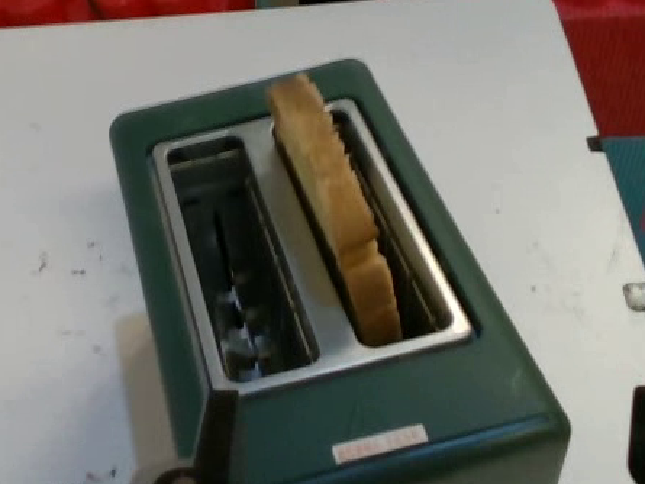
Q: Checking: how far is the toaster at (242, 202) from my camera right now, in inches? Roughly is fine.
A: approximately 16 in
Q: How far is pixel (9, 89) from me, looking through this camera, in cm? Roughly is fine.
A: approximately 69 cm
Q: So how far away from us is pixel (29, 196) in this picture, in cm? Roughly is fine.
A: approximately 61 cm
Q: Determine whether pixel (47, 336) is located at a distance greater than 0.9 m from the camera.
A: no
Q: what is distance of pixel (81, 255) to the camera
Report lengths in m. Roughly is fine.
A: approximately 0.57 m
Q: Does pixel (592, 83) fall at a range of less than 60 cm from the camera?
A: no
